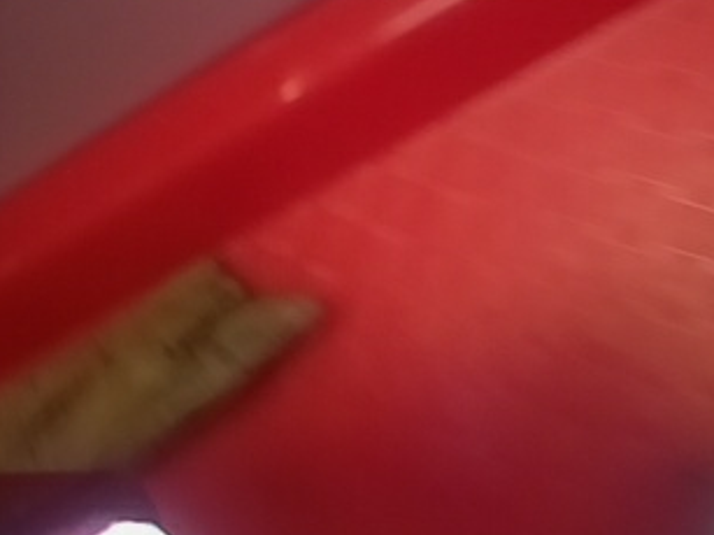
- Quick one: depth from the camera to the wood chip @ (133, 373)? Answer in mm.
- I'd say 116 millimetres.
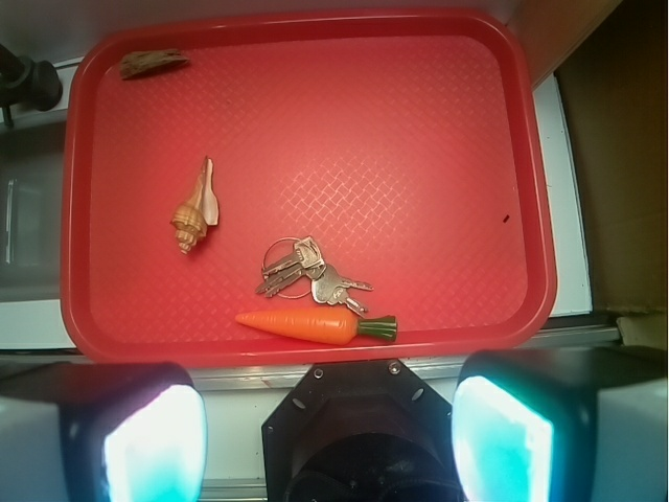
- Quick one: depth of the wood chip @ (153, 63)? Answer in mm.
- I'd say 299 millimetres.
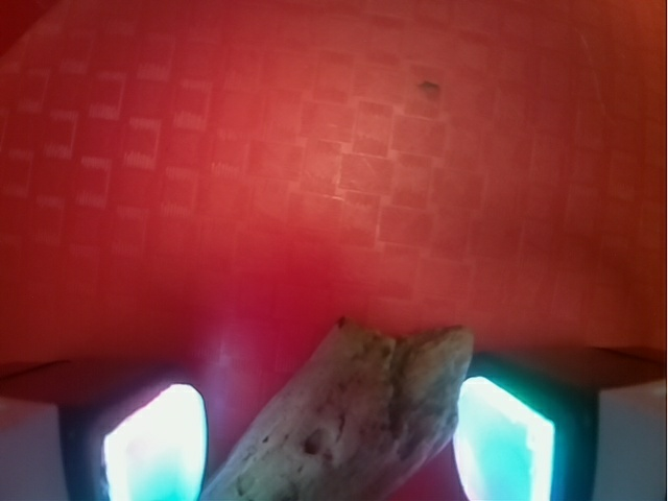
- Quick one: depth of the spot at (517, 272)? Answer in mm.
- I'd say 85 millimetres.
